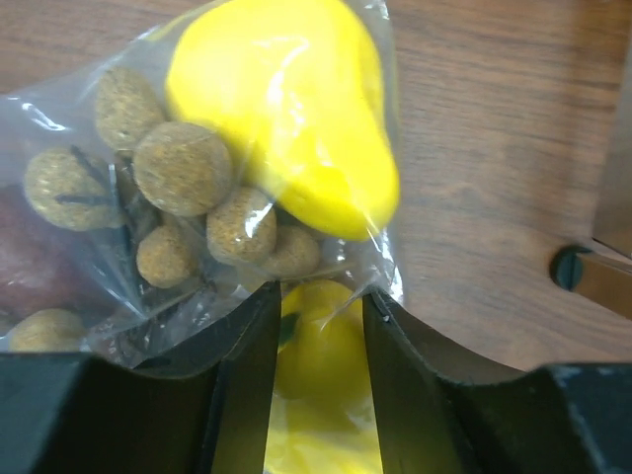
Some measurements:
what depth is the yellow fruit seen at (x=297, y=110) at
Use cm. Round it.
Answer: approximately 13 cm
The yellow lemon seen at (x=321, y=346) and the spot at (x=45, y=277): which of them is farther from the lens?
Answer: the spot at (x=45, y=277)
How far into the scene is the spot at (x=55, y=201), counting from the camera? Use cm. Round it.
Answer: approximately 14 cm
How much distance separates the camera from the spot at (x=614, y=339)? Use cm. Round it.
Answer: approximately 21 cm
